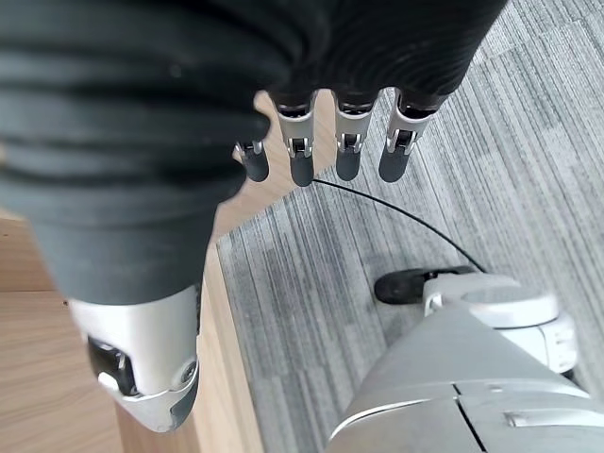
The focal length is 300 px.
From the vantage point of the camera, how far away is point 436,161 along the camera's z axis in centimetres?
59.4

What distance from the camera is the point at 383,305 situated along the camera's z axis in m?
0.61

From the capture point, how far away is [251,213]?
663 mm

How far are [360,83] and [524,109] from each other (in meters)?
0.66

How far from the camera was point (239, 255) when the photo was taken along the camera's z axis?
74.1 cm

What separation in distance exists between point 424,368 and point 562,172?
0.58 metres

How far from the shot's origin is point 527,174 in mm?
536

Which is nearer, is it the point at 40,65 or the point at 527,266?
the point at 40,65

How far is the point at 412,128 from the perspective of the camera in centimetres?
13.1

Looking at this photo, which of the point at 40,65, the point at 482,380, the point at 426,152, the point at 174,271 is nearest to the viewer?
the point at 40,65

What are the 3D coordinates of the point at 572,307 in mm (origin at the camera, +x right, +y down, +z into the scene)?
(478, 110, 491)

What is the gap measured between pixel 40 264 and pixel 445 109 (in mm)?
817

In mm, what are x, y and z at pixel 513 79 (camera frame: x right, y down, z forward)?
(429, -303, 556)

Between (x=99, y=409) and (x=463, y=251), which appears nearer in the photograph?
(x=463, y=251)

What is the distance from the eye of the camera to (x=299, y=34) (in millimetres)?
55

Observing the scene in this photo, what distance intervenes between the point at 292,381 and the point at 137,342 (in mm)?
663

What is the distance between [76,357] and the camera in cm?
70.5

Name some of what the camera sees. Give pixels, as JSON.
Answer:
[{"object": "grey carpet", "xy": [472, 142]}]
